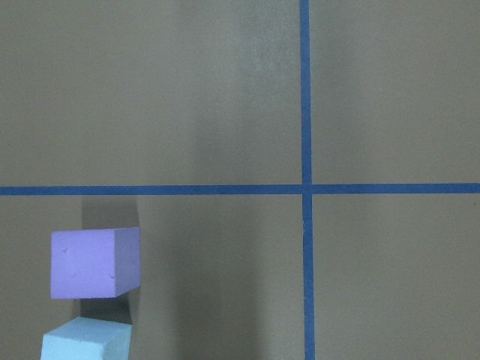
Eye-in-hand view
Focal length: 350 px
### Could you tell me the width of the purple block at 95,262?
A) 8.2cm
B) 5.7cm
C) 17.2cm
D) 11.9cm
A) 8.2cm

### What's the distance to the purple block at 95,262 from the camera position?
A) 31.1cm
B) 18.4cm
A) 31.1cm

